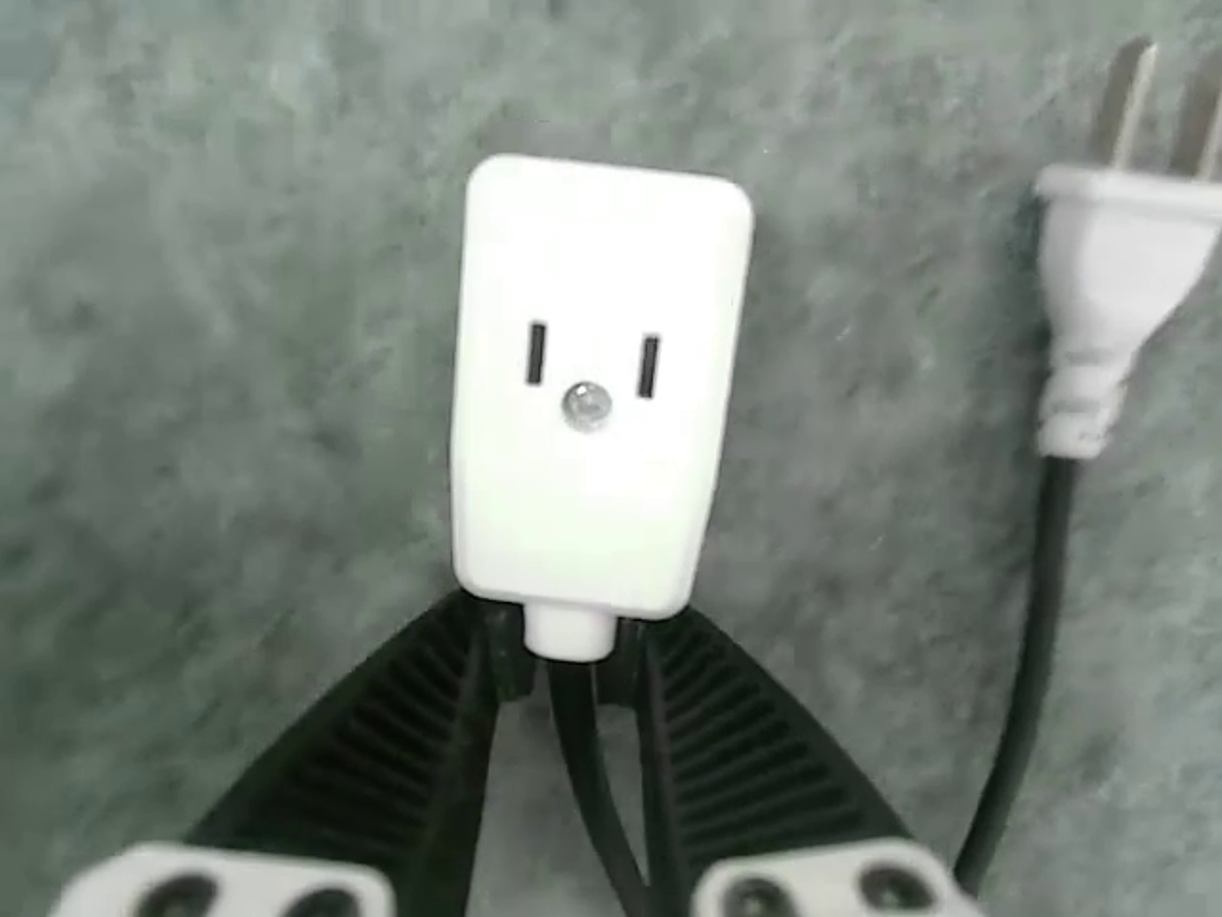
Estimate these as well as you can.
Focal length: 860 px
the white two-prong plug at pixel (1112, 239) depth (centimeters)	11
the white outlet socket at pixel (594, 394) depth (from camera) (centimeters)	10
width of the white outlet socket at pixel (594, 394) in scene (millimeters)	31
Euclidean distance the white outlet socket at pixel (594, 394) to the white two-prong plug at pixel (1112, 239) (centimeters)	7
